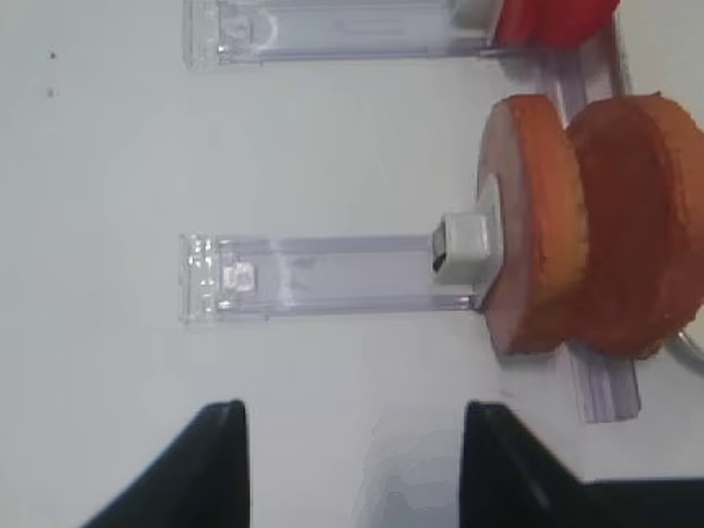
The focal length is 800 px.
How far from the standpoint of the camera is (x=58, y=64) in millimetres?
376

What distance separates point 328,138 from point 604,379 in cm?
16.0

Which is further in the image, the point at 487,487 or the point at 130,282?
the point at 130,282

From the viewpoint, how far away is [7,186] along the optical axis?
355 mm

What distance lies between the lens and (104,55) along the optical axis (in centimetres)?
37.9

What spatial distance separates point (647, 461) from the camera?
32.9cm

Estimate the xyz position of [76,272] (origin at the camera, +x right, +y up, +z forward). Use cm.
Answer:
(-11.7, -0.3, 34.3)

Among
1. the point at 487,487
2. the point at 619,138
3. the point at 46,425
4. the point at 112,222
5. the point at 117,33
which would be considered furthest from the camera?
the point at 117,33

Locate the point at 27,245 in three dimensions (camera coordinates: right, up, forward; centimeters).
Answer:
(-13.9, 0.8, 34.6)

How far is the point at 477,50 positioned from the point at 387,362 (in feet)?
0.52

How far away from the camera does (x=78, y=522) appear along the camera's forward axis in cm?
31.2

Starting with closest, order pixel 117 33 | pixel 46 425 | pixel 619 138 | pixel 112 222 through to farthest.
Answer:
pixel 619 138 < pixel 46 425 < pixel 112 222 < pixel 117 33

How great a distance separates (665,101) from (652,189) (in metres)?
0.03

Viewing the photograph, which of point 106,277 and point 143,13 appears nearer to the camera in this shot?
point 106,277

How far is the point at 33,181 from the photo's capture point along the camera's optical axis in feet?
1.17

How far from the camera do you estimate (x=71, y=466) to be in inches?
12.52

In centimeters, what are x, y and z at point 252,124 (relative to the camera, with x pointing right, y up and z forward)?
(-4.6, 6.4, 37.0)

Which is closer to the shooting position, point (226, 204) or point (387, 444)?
point (387, 444)

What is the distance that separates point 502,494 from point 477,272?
0.23m

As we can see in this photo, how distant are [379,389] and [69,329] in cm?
13.0

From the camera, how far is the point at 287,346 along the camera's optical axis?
1.103 feet

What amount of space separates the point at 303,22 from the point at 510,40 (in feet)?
0.33

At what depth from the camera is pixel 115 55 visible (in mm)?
379
